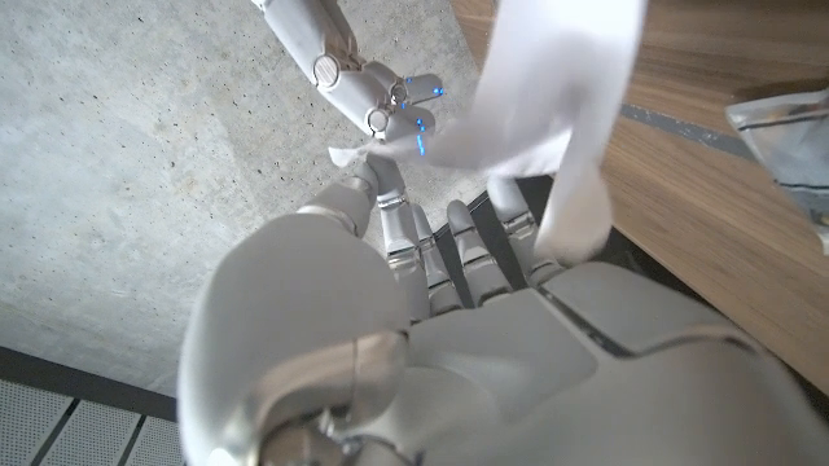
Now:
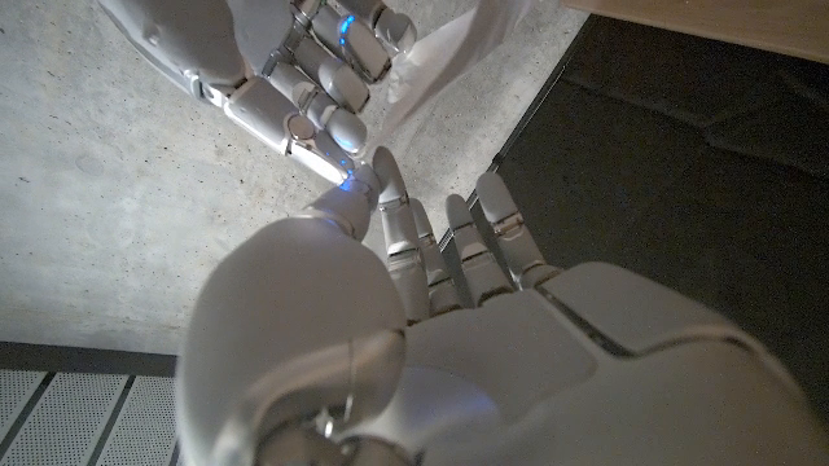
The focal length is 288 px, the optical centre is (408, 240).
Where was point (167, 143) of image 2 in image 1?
[100, 93]
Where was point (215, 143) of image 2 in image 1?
[160, 116]
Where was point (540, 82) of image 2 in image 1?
[480, 191]
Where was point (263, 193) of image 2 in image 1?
[192, 185]
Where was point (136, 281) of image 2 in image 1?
out of view
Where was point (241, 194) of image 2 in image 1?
[166, 176]
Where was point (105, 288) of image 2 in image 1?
out of view
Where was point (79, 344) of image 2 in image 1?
out of view
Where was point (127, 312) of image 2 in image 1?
out of view
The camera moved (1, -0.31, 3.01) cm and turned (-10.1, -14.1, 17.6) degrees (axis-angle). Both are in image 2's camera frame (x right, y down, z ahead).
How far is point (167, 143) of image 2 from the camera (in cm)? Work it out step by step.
In image 1: (100, 93)
Lens distortion: small, but non-square pixels can throw off triangulation
Estimated depth ≈ 66.9 cm
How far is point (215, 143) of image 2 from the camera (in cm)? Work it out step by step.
In image 1: (160, 116)
Lens distortion: small, but non-square pixels can throw off triangulation
Estimated depth ≈ 69.1 cm
